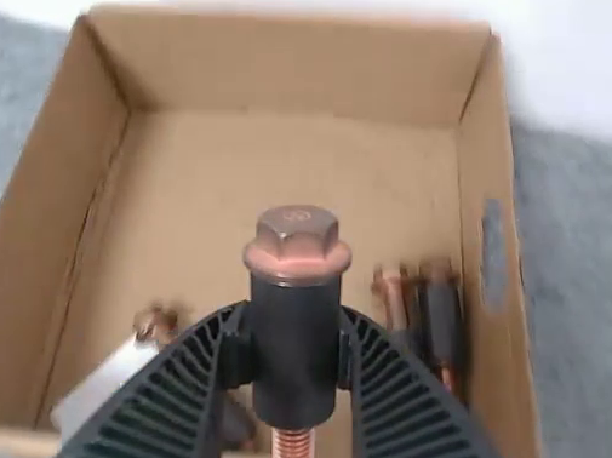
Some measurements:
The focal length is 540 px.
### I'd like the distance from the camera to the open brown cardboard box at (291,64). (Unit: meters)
0.282

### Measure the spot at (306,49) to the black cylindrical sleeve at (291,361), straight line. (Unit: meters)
0.199

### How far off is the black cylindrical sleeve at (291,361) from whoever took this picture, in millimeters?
112

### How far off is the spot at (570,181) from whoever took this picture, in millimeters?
297

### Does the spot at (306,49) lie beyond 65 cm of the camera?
No.

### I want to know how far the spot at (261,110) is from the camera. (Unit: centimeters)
31.4

